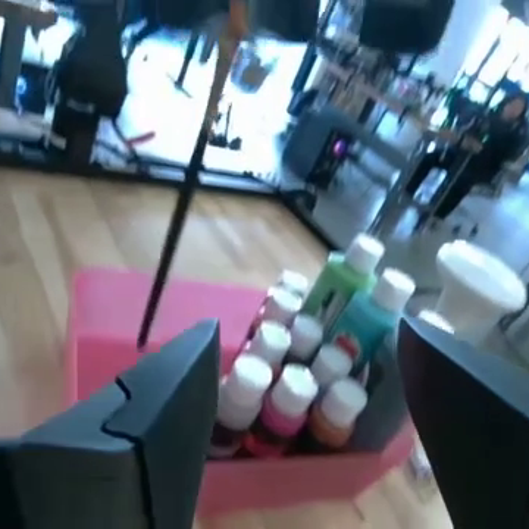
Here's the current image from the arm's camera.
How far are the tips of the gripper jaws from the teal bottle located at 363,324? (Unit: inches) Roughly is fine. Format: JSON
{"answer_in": 10}
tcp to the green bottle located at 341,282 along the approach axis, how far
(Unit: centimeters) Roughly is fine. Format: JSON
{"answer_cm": 27}
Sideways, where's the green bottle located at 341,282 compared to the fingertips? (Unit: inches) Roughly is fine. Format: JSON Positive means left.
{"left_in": -2}
